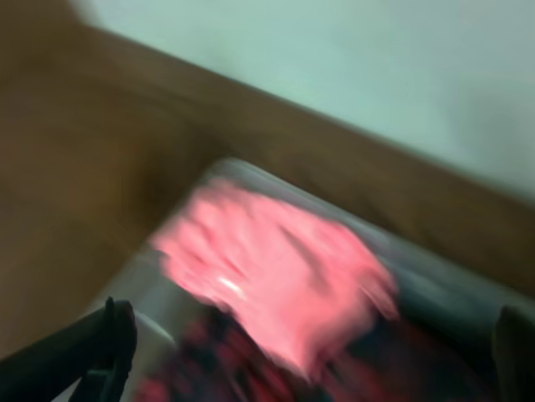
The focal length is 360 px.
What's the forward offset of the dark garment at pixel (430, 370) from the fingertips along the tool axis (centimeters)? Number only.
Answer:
14.8
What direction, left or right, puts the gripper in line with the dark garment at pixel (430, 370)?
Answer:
right
